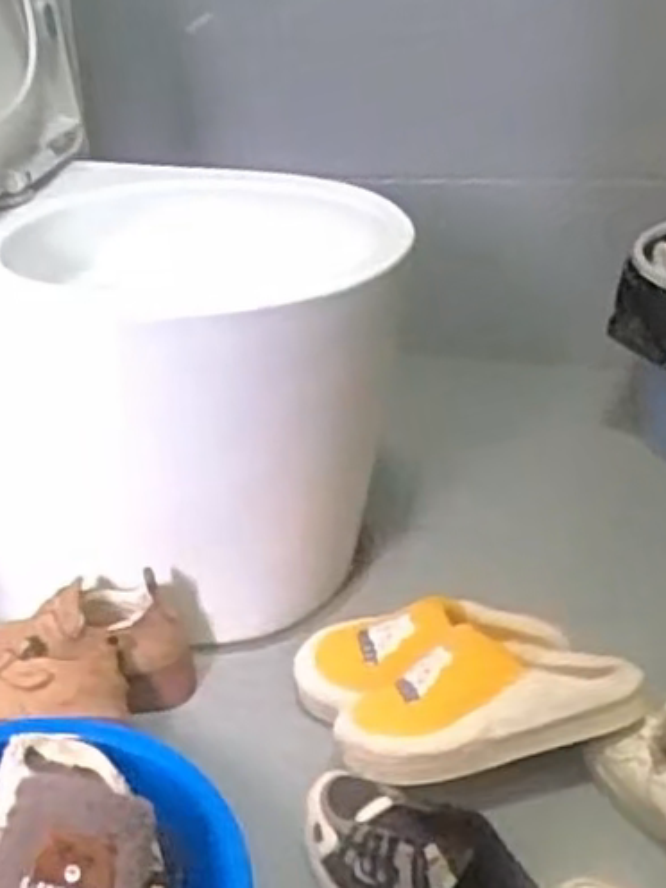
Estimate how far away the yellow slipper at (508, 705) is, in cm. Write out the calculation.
Opposite edges: (340, 759), (642, 670)
Actual size parallel to the image plane ~ 26.2 cm
Size in pixels = sqrt((642 - 340)**2 + (759 - 670)**2) = 315 px
Focal length ~ 1140 px
Depth = focal length * actual size / size in pixels = 1140 * 26.2 / 315 = 94.8 cm
